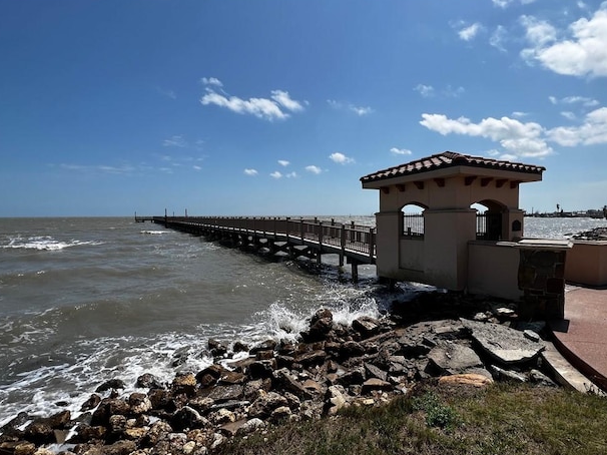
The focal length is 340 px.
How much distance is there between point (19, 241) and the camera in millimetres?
45142

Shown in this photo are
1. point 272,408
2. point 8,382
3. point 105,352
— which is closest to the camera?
point 272,408

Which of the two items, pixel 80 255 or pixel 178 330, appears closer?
pixel 178 330

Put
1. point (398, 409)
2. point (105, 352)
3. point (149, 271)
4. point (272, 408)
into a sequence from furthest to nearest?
1. point (149, 271)
2. point (105, 352)
3. point (272, 408)
4. point (398, 409)

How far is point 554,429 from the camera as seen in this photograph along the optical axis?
338cm

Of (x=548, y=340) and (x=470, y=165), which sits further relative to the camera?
(x=470, y=165)

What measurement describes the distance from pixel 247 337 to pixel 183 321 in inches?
109

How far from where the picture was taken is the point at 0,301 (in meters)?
13.7

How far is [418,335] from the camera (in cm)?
691

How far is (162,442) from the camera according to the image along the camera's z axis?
4.65 m

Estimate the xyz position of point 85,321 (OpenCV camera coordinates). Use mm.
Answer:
(-7191, 3100, 11108)

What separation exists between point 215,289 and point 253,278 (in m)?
2.82

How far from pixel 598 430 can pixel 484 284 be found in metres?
6.09

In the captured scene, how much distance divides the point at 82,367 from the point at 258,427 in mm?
5713

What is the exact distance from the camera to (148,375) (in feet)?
22.9

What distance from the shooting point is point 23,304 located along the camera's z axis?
13228mm

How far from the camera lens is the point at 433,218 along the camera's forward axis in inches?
392

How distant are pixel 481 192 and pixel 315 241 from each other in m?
11.1

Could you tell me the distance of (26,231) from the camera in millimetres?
70203

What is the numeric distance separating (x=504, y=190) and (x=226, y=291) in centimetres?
1097

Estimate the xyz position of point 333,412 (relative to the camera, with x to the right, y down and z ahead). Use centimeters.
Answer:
(38, 237, 434)

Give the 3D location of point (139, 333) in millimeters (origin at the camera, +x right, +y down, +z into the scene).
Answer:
(-4807, 3110, 9893)

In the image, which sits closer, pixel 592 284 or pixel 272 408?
pixel 272 408
